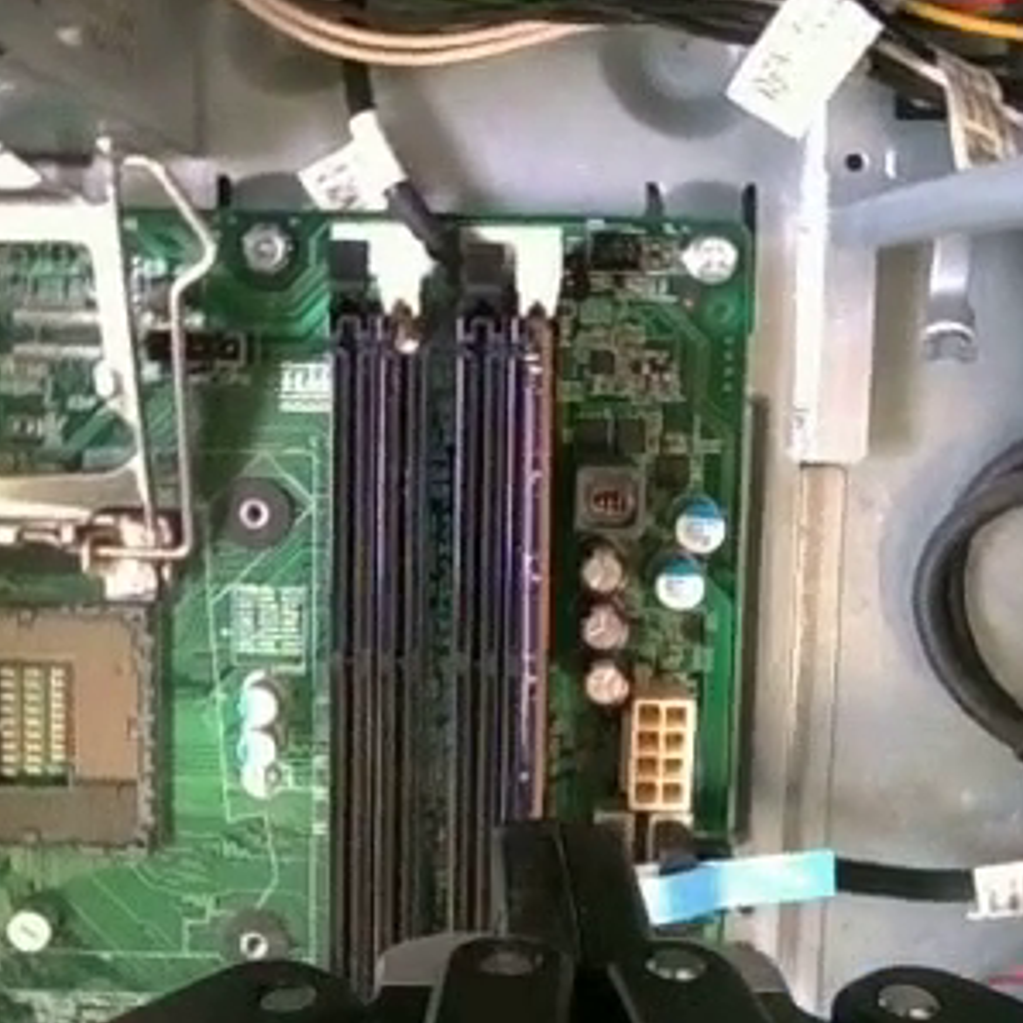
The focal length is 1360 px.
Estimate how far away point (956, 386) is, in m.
0.234
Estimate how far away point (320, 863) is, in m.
0.230
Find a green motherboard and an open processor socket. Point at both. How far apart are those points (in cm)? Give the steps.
Green motherboard: pixel (266, 640), depth ≈ 22.7 cm
Open processor socket: pixel (25, 743), depth ≈ 22.8 cm
Offset in the image plane ≈ 4.4 cm
Depth offset = 22.8 - 22.7 = 0.1 cm
Distance = √(offset in the image plane² + depth offset²) = √(4.4² + 0.1²) = 4.4 cm
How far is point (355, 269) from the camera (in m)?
0.202
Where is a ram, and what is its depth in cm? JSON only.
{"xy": [533, 571], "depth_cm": 20.9}
